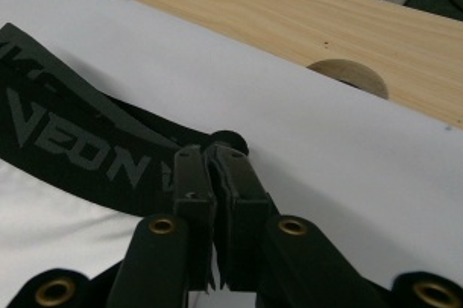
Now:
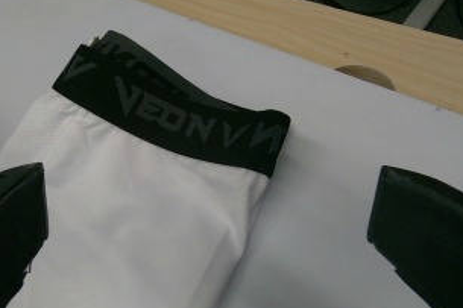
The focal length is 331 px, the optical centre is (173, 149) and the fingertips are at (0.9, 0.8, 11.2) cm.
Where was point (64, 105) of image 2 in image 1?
out of view
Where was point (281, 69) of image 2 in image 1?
[242, 67]
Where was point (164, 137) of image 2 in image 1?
[76, 179]
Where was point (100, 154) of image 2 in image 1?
out of view
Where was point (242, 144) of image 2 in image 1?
[186, 194]
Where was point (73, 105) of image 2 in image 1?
out of view
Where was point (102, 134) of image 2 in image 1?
out of view
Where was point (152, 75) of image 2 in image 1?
[65, 92]
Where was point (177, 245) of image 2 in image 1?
out of view
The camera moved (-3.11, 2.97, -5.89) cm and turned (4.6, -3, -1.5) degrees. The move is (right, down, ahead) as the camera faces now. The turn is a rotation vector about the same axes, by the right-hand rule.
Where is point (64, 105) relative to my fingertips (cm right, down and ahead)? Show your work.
In image 1: out of view, so can't triangulate
Depth ≈ 21.6 cm
Right of the camera = (x - centre x) · depth / focal length = (64 - 173) · 21.6 / 331 = -7.1 cm
Down from the camera = (y - centre y) · depth / focal length = (105 - 149) · 21.6 / 331 = -2.9 cm
Offset = (right, down, depth) - fingertips = (-7.1, -2.9, 21.6) - (0.9, 0.8, 11.2) = (-8.0, -3.7, 10.4) cm
Between the fingers? no
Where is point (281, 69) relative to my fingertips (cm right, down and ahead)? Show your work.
In image 1: (242, 67)
Lens distortion: small
Corrected for the turn = (242, 67) rotated by (-4.6, 3, 1.5) degrees = (261, 96)
Disparity in y = 96 - 69 = 27 px
Pixels from centre = 96 - 149 = -53 px
Depth = (focal length · move down - pixels from centre · move ahead) / disparity = (331 · 2.97 - (-53) · (-5.89)) / 27 = (983.07 - 312.17) / 27 = 670.9 / 27 = 24.8 cm
Right of the camera = (x - centre x) · depth / focal length = (281 - 173) · 24.8 / 331 = 8.1 cm
Down from the camera = (y - centre y) · depth / focal length = (69 - 149) · 24.8 / 331 = -6.0 cm
Offset = (right, down, depth) - fingertips = (8.1, -6.0, 24.8) - (0.9, 0.8, 11.2) = (7.2, -6.8, 13.6) cm
Between the fingers? no
